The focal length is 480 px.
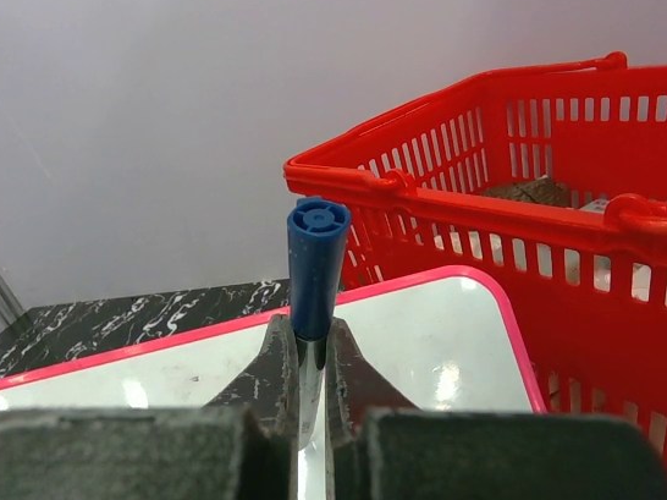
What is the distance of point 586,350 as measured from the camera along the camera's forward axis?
28.1cm

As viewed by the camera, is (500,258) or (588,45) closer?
(500,258)

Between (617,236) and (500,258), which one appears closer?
(617,236)

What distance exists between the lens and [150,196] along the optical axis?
726 mm

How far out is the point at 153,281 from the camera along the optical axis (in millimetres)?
811

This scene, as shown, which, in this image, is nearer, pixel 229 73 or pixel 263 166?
pixel 229 73

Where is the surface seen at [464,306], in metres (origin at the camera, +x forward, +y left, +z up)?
(0.232, -0.064, -0.027)

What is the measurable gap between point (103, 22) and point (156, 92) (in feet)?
0.336

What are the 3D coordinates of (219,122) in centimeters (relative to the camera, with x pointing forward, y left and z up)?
(65.0, 15.5, 17.2)

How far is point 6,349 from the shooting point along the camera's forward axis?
767 millimetres

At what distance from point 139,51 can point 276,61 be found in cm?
18.3

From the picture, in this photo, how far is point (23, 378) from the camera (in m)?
0.244

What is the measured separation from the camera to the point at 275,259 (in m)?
0.745

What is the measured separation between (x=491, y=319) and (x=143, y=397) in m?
0.176

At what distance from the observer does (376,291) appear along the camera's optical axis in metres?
0.242

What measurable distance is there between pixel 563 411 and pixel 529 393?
0.137 meters

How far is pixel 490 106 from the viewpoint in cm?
57.1

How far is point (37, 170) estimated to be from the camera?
738 millimetres

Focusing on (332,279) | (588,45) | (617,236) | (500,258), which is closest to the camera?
(332,279)

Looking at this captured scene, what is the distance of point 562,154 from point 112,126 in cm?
58.9

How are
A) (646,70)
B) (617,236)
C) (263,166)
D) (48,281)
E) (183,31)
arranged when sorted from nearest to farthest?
(617,236)
(646,70)
(183,31)
(263,166)
(48,281)

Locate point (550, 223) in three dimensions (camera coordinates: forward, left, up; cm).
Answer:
(24.2, -10.9, 1.3)

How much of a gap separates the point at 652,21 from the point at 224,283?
0.651 meters
